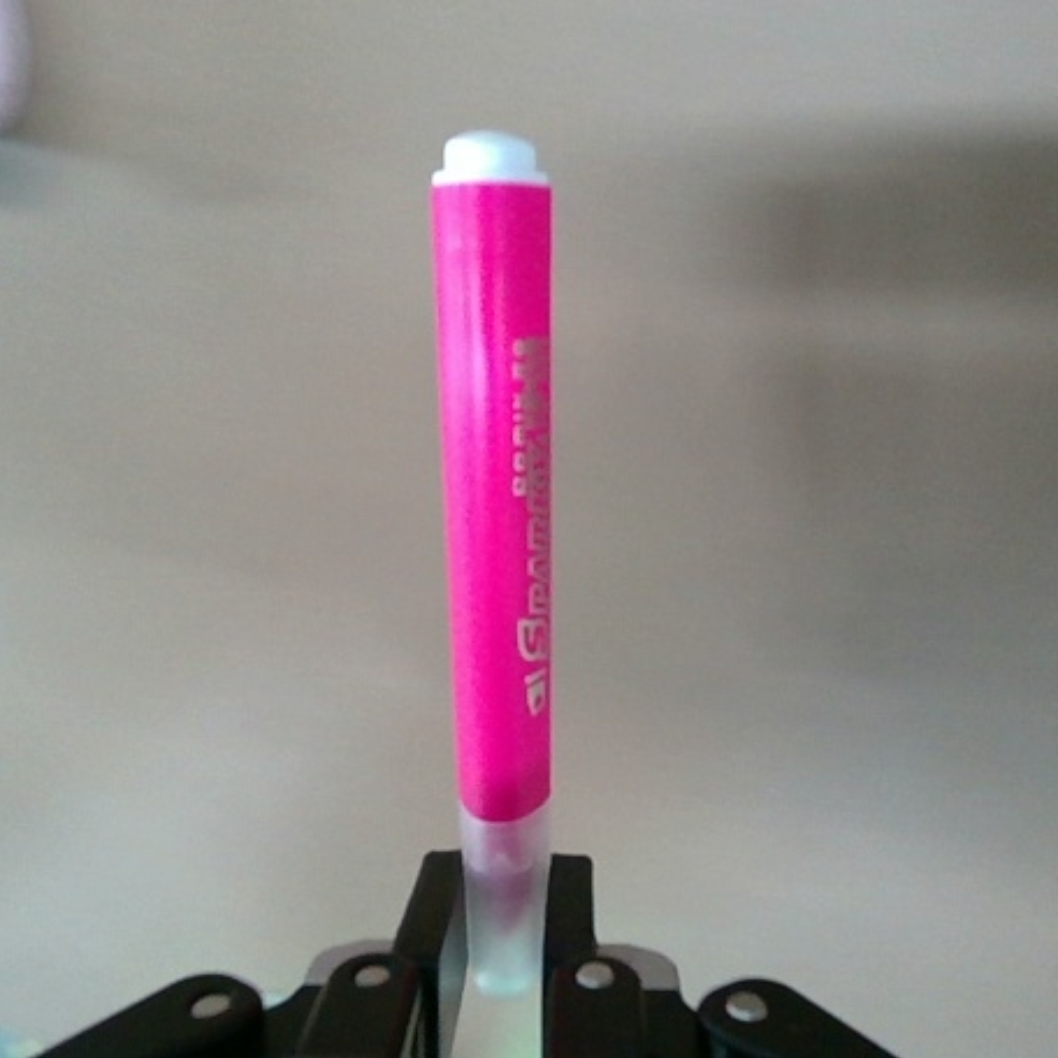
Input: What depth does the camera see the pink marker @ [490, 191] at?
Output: roughly 9.9 cm
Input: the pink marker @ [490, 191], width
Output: roughly 1.4 cm
